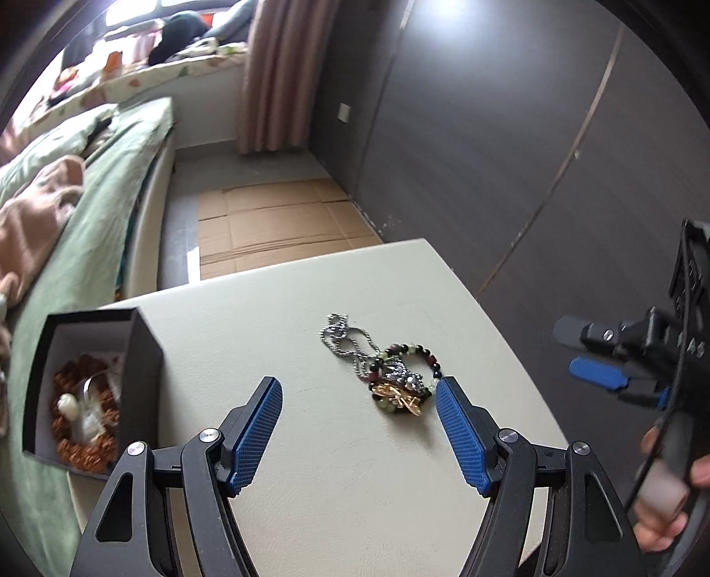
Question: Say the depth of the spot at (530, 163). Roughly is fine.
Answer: about 44 cm

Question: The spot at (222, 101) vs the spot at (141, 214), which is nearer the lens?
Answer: the spot at (141, 214)

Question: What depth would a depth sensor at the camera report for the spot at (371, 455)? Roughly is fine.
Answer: about 17 cm

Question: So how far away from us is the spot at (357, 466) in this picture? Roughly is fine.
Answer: about 17 cm

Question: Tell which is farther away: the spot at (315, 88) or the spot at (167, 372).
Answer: the spot at (315, 88)

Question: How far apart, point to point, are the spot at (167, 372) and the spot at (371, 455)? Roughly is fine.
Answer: about 17 cm

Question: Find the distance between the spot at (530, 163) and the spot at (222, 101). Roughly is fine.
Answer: about 148 cm

